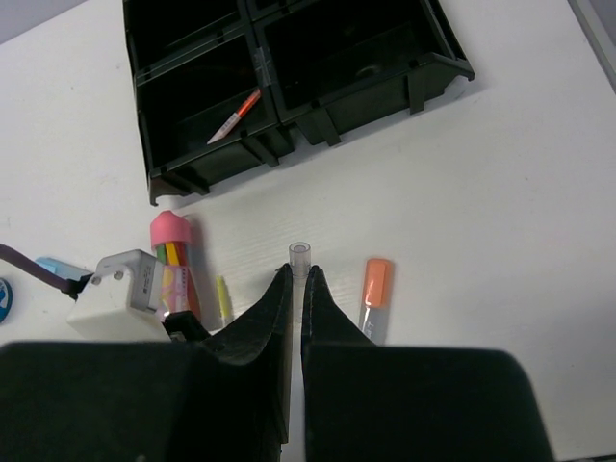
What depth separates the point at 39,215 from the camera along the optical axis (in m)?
0.503

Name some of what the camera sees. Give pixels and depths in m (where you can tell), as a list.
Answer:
- orange marker [375,295]: 0.347 m
- small clear tube [299,253]

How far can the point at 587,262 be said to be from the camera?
1.047ft

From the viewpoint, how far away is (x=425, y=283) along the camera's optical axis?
1.155 ft

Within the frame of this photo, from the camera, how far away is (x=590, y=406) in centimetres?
29.9

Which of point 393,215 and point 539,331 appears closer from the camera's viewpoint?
point 539,331

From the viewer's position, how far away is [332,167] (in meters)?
0.402

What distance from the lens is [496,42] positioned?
0.381 metres

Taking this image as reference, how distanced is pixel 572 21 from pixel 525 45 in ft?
0.153

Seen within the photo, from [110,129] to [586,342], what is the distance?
0.581 metres

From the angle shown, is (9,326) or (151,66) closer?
(151,66)

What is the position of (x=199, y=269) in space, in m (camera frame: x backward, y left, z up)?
(-0.417, 0.129, -0.046)

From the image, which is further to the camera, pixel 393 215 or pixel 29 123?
pixel 29 123

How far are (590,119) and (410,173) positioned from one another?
0.167m

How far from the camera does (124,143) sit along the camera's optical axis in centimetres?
48.9

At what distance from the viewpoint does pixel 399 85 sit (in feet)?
1.104

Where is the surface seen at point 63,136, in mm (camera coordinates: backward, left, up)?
(-523, 355, 129)

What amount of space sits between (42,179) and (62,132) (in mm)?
71
